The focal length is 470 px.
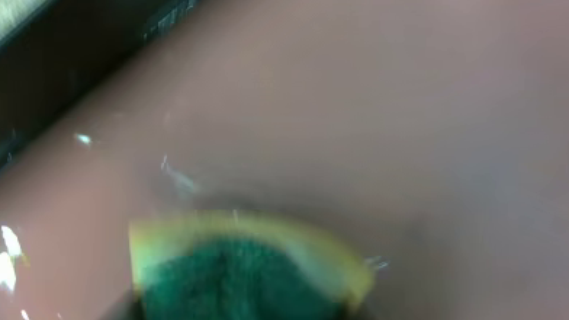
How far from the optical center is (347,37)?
132 millimetres

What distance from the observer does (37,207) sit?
12.7cm

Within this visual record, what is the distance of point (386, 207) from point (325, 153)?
0.89 inches

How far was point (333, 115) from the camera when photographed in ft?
0.43

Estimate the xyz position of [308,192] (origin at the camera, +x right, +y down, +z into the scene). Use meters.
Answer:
(0.006, 0.009, 0.133)

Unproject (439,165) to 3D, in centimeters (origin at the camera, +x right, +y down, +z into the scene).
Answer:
(4.3, 0.1, 13.5)

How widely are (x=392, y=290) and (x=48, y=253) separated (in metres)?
0.10

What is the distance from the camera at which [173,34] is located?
0.13 metres

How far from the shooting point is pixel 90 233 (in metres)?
0.13

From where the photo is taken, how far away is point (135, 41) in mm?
126

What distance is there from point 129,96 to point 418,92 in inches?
3.16

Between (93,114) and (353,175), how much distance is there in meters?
0.07

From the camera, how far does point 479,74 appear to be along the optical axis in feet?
0.45

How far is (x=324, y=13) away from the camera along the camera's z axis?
0.13 meters

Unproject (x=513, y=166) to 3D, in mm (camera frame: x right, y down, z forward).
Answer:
(63, 2, 137)

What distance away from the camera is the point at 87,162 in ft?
0.42

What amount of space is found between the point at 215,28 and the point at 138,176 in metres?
0.05

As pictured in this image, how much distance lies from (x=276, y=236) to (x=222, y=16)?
6.3cm
